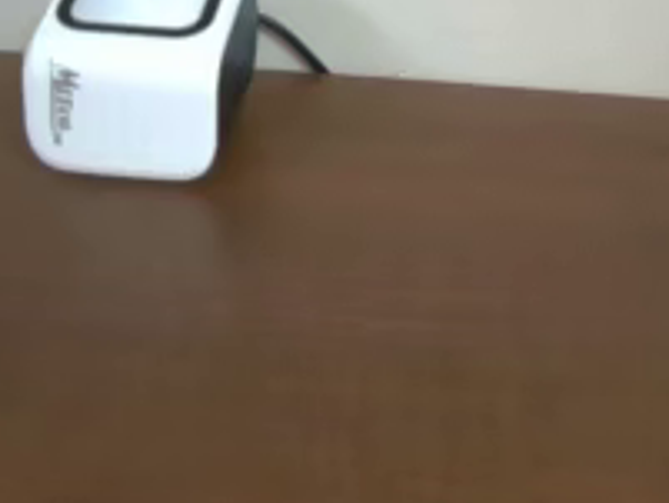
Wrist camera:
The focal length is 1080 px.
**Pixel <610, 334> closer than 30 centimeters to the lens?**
Nope.

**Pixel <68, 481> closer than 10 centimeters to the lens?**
Nope.

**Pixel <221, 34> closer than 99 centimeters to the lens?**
Yep.

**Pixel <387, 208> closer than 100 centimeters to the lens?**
Yep.

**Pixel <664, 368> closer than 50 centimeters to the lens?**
Yep.

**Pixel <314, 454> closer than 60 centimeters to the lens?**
Yep.

